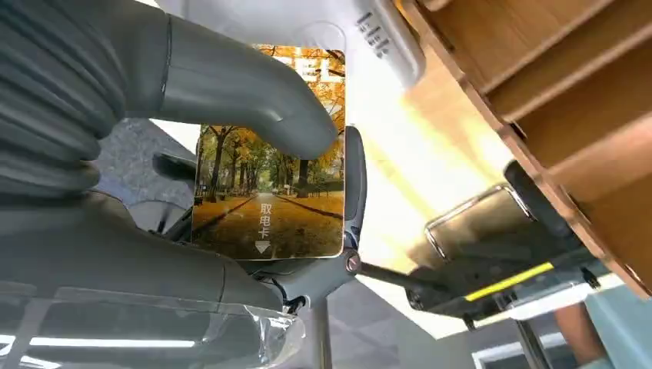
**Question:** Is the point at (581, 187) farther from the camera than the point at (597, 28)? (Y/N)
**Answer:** Y

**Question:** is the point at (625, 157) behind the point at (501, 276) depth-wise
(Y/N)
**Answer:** N

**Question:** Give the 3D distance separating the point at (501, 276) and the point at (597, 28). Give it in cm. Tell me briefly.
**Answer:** Around 20.6 cm.

